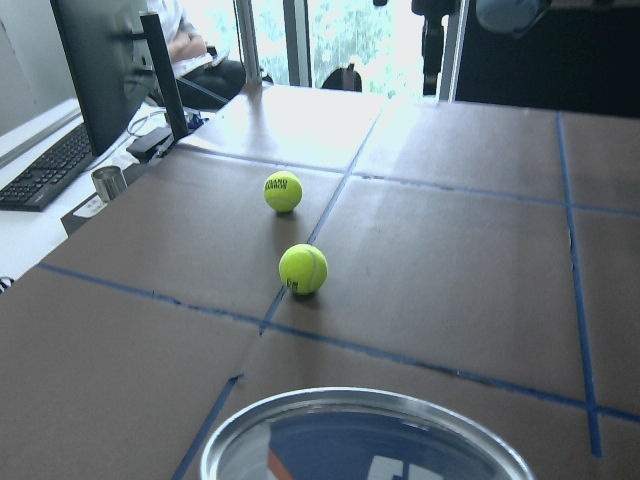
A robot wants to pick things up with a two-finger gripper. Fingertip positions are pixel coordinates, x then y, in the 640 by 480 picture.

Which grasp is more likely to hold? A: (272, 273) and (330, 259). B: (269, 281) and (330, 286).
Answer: A

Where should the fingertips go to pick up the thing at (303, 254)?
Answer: [[272, 276], [334, 264]]

